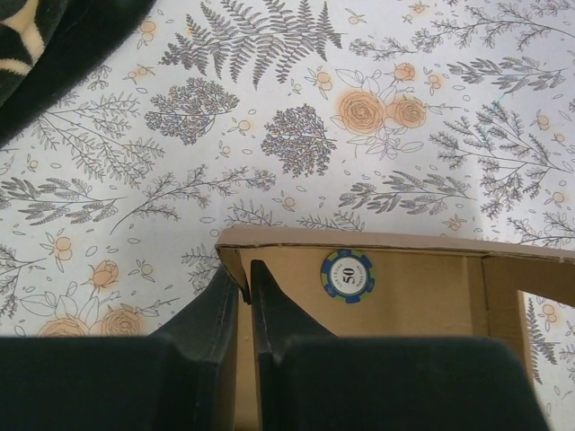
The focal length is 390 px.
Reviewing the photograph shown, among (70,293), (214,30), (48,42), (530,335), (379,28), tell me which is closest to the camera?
(70,293)

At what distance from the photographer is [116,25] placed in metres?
0.307

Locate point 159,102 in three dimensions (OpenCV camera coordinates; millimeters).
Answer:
(-103, -91, 303)

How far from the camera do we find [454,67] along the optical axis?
1.157 ft

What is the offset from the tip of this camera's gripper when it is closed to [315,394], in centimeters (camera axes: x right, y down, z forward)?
(1.8, -0.2, -10.8)

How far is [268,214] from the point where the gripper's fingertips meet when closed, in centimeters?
14.8

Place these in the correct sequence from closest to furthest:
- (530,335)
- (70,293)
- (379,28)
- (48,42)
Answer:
(70,293), (48,42), (530,335), (379,28)

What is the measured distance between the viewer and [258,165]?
0.994 feet

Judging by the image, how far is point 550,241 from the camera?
1.063 ft

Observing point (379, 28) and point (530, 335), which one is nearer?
point (530, 335)

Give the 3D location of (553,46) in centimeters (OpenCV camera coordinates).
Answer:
(24.3, -15.5, 37.4)

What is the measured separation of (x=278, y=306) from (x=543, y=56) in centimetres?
39.5

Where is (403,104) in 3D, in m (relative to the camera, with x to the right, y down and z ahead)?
(0.097, -0.094, 0.336)

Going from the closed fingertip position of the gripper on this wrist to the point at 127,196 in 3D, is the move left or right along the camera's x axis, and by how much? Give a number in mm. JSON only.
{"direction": "left", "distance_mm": 106}

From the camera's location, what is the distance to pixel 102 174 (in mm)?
282

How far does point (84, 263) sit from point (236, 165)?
13.4cm

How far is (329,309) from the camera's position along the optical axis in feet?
0.915

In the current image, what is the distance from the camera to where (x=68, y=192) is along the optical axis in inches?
10.82

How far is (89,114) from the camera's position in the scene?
11.49 inches

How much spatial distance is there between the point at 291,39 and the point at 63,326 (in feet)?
0.954

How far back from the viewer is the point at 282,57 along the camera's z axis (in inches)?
12.99

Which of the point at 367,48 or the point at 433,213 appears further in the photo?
the point at 367,48

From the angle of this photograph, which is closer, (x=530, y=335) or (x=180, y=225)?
(x=180, y=225)

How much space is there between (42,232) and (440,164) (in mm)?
313

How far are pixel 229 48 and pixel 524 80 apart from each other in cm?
26.2

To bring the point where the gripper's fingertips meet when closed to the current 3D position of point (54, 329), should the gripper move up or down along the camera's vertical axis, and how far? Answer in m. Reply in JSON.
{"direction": "down", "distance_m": 0.059}

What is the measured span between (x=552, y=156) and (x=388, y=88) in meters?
0.150
